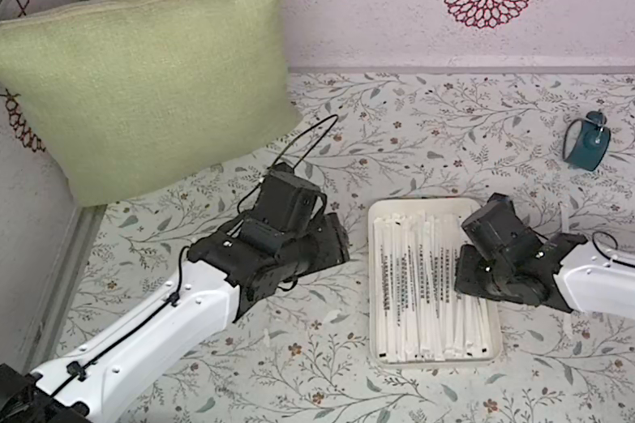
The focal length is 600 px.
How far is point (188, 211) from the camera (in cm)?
103.4
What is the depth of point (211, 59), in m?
0.84
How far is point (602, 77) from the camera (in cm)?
123.6
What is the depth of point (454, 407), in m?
0.83
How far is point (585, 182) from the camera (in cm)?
107.1
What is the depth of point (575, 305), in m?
0.64
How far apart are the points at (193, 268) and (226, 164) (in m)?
0.54
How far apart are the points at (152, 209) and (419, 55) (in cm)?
60.1
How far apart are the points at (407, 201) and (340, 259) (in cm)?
29.8
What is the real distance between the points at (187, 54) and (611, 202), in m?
0.73
